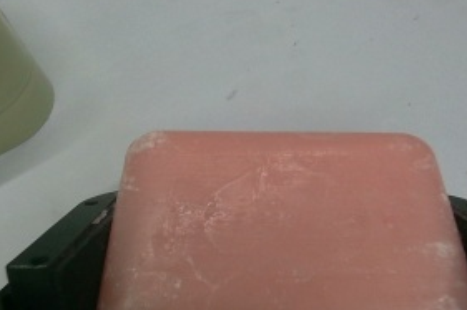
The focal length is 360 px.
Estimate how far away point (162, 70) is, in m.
0.136
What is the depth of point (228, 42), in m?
0.143
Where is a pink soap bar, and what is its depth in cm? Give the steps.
Position in the image: (286, 261)
Opposite edges: (111, 245), (461, 249)
Size in the image = sqrt((461 - 111)**2 + (249 - 245)**2) = 350 px
Physical size ~ 7.1 cm
Depth = focal length * physical size / size in the image = 360 * 7.1 / 350 = 7.3 cm
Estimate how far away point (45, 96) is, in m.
0.123
